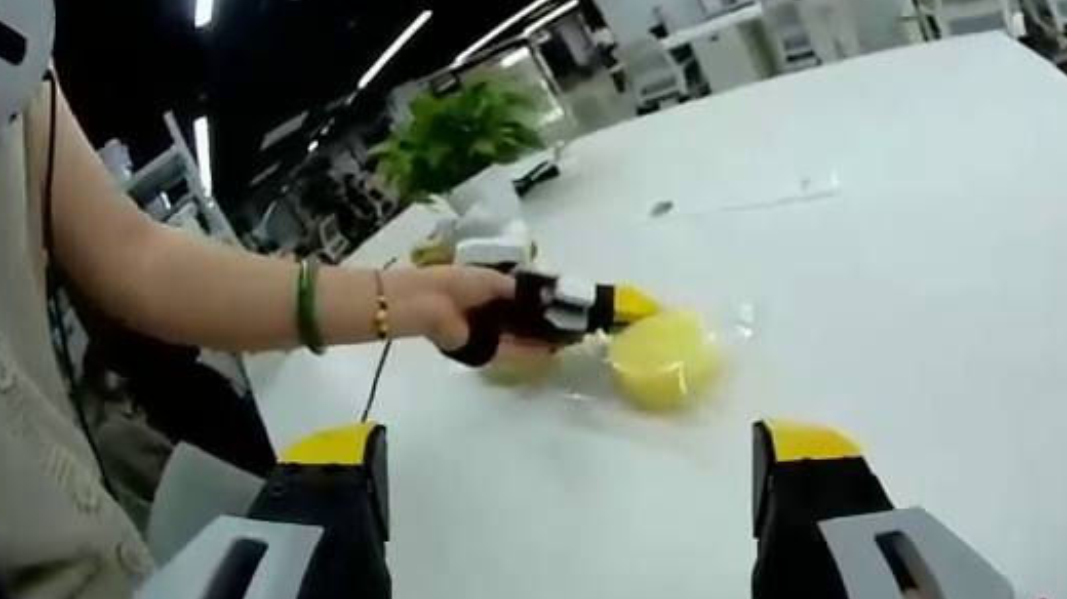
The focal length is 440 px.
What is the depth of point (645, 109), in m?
3.683
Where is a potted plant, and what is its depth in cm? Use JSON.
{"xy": [466, 132], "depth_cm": 84.8}
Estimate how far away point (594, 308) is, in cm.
35.7
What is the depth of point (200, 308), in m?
0.235
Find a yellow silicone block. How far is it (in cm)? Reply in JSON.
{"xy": [667, 357], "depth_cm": 29.8}
